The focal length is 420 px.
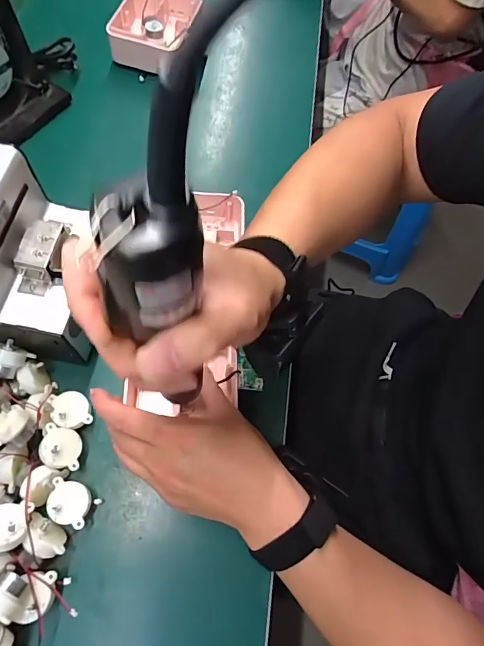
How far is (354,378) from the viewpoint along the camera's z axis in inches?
20.66

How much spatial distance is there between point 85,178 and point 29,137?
81mm

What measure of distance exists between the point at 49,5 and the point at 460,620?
105.4 cm

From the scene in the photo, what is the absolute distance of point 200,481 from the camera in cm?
29.6

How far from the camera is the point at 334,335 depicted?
53.2cm

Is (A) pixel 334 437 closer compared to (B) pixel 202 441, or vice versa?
(B) pixel 202 441

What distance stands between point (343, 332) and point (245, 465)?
279 mm

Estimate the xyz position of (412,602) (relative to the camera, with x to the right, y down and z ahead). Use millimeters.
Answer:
(125, 205, 306)

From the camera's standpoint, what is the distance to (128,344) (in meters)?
0.19

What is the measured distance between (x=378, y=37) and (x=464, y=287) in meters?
0.65

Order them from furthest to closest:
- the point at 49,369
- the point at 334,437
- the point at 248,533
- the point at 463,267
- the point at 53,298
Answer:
the point at 463,267 → the point at 334,437 → the point at 49,369 → the point at 53,298 → the point at 248,533

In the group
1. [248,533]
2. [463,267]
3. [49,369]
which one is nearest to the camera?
[248,533]

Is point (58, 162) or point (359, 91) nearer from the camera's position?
point (58, 162)

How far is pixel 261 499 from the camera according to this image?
0.29m

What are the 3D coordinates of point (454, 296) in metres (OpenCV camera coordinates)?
(0.571, -0.071, 1.116)

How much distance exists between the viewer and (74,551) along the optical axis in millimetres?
346

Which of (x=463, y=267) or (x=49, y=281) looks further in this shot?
(x=463, y=267)

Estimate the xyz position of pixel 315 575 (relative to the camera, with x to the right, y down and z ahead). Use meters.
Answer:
(0.051, 0.177, 0.292)

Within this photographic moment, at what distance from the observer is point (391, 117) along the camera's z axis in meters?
0.33

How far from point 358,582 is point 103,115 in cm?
59.2

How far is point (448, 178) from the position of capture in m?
0.33

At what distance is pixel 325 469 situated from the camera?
1.394ft

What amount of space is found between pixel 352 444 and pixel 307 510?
0.17 meters
